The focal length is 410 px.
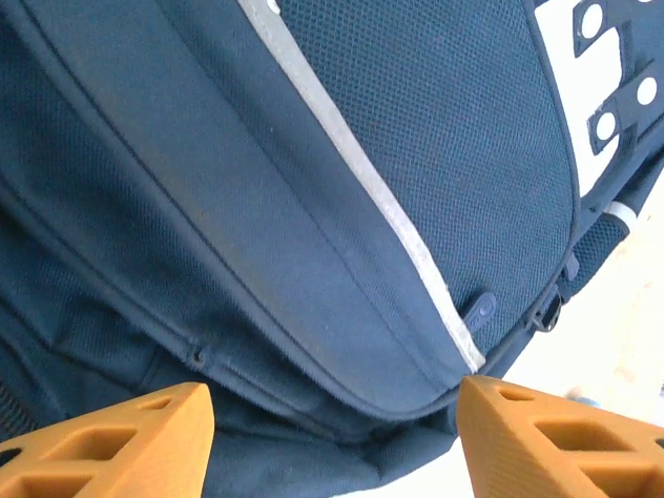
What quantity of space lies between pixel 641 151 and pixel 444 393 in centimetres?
20.0

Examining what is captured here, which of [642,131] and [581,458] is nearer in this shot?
[581,458]

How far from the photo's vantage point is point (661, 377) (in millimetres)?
570

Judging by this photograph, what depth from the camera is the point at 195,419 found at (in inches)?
3.34

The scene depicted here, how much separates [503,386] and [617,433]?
22mm

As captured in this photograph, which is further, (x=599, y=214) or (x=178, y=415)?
(x=599, y=214)

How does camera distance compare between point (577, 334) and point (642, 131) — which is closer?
point (642, 131)

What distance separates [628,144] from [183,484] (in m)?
0.278

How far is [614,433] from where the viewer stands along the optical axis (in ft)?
0.214

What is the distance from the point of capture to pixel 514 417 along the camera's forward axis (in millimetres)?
71

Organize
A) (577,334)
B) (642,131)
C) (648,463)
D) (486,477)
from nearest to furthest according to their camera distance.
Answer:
(648,463) < (486,477) < (642,131) < (577,334)

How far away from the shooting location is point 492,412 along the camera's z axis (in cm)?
7.5

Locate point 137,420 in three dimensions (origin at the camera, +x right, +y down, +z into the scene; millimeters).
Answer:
(-35, 31, 73)

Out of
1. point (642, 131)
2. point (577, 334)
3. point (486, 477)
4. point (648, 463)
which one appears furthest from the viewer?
point (577, 334)

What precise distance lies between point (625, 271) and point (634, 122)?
26.5 cm

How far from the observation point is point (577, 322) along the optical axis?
0.397 meters

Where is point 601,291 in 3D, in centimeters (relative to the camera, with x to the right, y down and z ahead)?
(27.2, 4.3, 41.3)

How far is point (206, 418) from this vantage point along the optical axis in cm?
9.1

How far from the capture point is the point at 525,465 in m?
0.063

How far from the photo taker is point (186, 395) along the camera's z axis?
0.270ft

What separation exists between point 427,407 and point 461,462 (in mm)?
193

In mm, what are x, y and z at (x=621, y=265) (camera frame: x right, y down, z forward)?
(302, 17, 425)

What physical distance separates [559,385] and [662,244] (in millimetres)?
225
